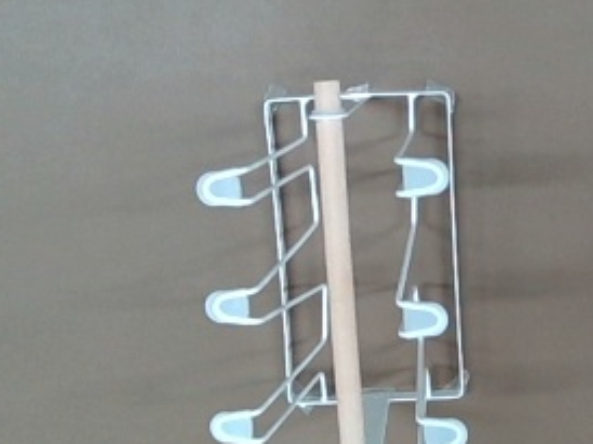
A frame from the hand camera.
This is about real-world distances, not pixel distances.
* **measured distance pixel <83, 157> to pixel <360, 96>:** 209 mm.
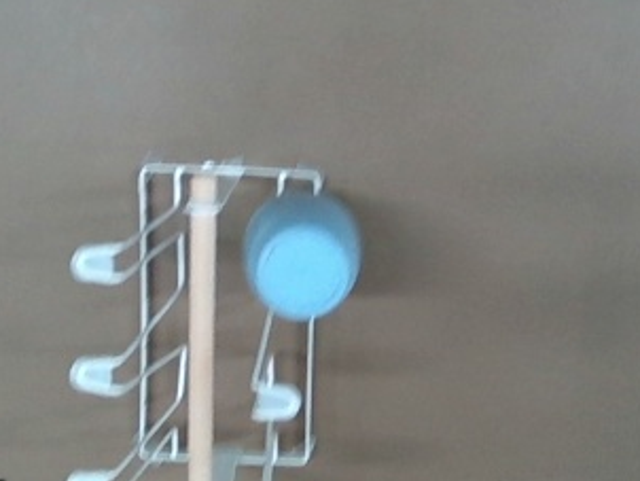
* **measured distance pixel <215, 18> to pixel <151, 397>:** 295 mm.
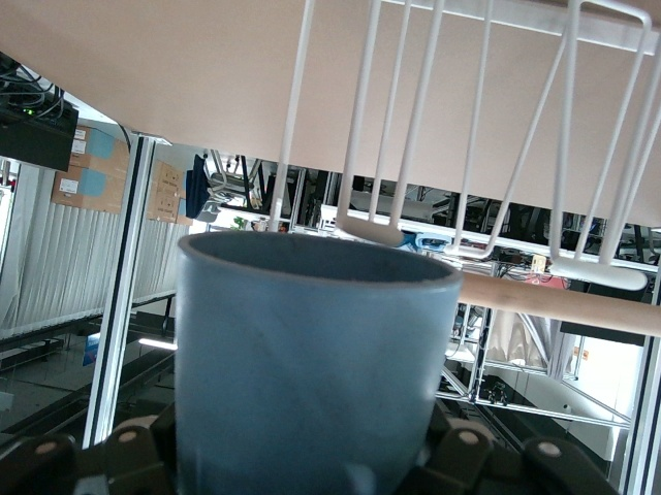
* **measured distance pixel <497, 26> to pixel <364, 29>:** 93 mm.
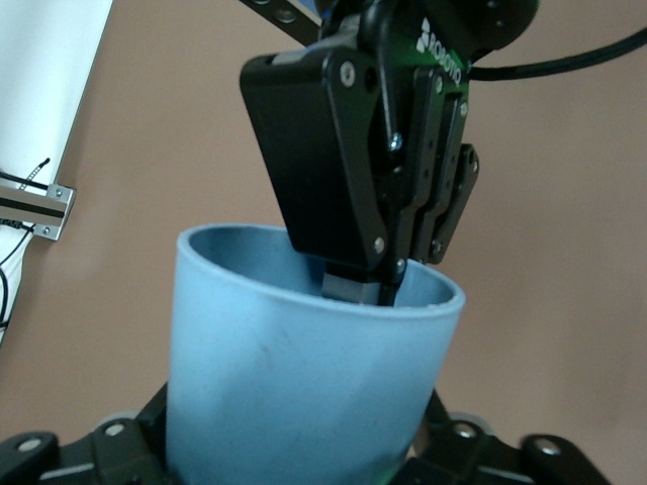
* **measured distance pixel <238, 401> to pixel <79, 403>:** 603 mm.
